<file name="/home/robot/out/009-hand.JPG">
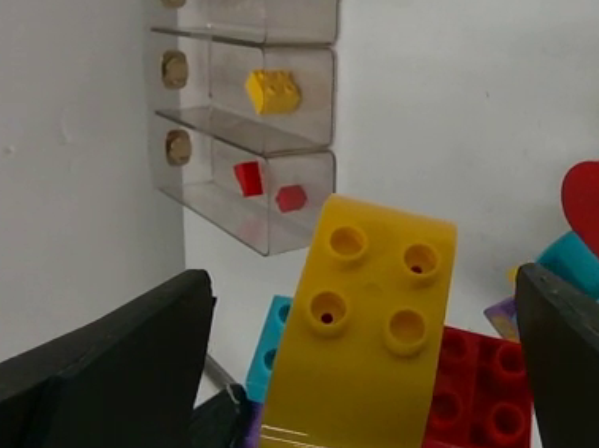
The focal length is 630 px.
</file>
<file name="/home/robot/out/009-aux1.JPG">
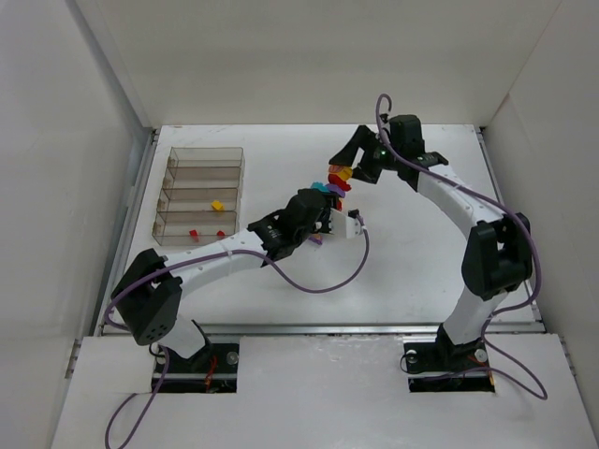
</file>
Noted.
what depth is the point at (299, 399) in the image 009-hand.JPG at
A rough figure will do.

12 cm

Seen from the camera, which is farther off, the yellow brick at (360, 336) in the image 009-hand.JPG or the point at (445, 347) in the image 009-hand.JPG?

the point at (445, 347) in the image 009-hand.JPG

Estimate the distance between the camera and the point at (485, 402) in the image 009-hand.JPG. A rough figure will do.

14 cm

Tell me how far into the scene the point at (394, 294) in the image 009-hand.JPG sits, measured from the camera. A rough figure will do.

13 cm

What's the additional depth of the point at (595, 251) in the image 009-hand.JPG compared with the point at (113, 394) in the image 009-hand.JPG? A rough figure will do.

14 cm

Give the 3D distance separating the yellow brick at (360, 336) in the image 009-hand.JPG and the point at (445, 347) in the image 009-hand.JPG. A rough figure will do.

3 cm

